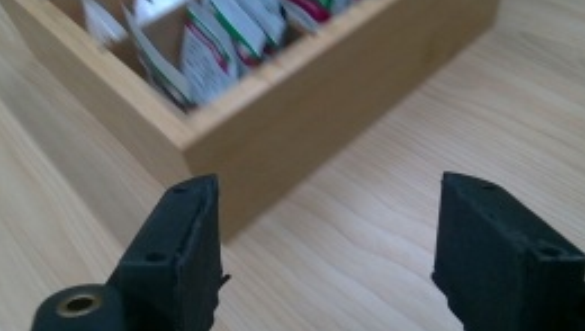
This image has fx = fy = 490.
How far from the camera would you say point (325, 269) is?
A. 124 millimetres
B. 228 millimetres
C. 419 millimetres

B.

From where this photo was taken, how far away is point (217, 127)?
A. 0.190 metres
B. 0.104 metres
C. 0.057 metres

A.

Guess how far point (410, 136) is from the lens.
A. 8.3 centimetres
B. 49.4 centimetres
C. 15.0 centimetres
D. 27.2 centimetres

D.

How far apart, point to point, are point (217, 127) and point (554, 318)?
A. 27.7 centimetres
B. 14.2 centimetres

B.

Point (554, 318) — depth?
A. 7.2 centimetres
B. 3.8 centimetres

A.

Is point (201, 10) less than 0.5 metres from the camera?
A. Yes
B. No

A.

